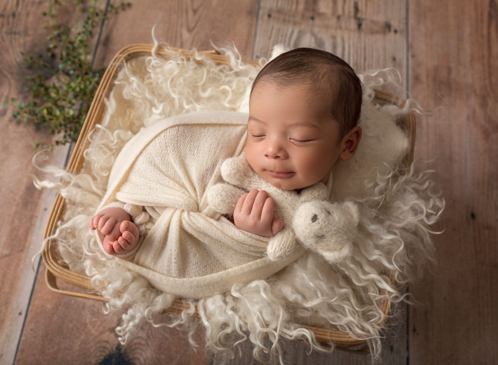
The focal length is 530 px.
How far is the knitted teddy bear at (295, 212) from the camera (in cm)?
46.2
